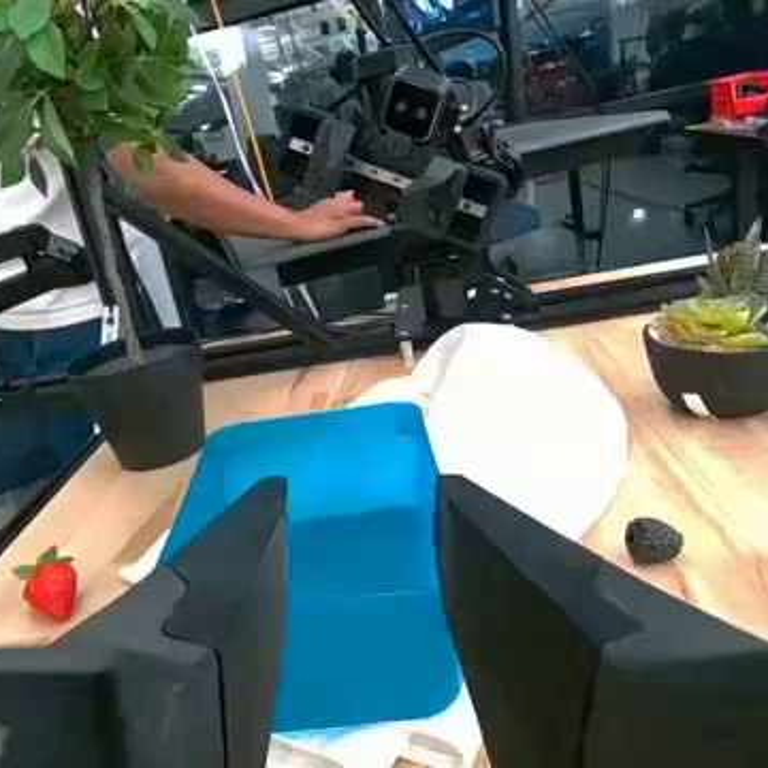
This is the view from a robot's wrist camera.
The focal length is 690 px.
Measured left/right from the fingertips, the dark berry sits 0.17 m to the right.
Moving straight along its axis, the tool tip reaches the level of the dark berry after 0.21 m.
